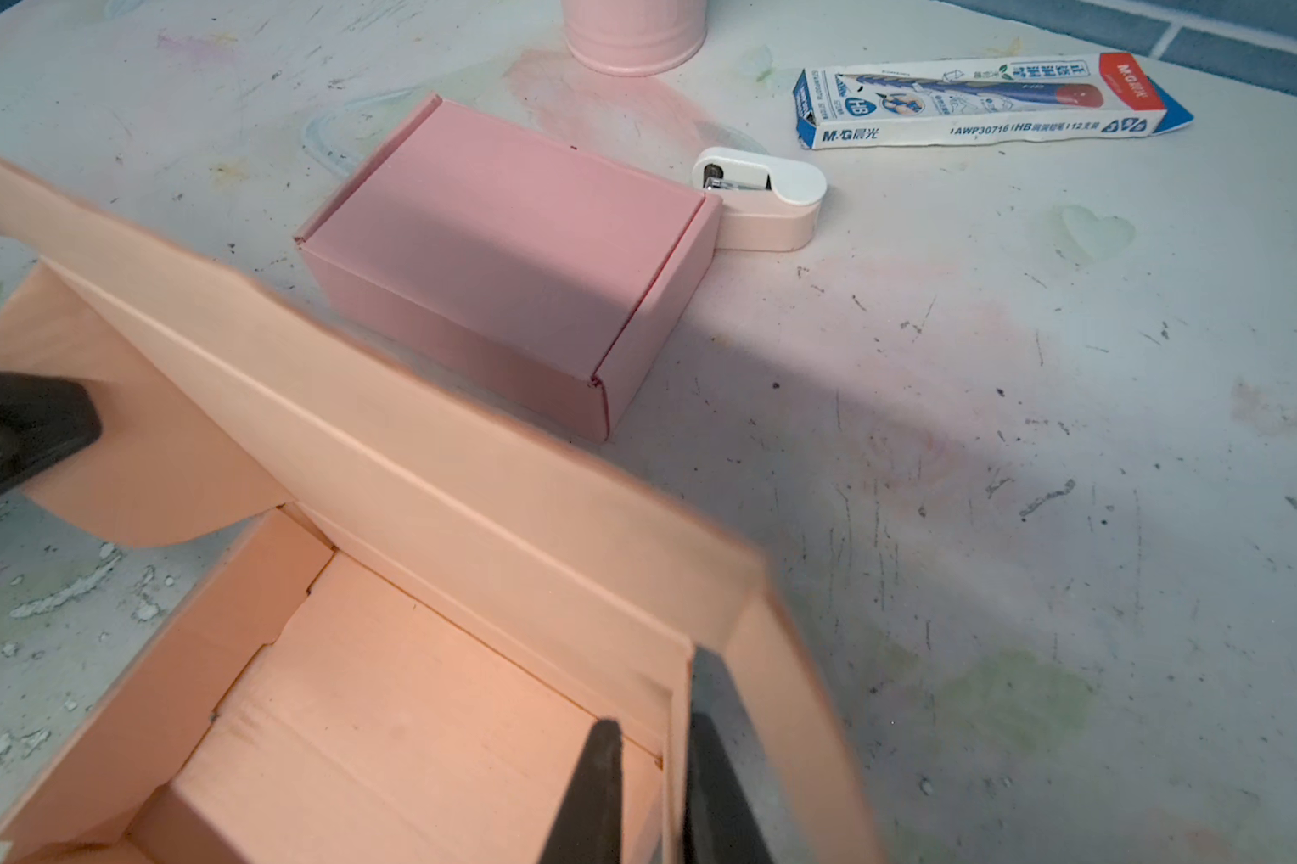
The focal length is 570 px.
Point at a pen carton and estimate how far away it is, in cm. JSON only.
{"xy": [965, 102], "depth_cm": 31.3}
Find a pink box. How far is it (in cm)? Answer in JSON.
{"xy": [524, 257], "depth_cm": 23.6}
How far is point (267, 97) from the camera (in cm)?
36.3
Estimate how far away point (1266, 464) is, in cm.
23.2
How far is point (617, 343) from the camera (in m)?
0.22
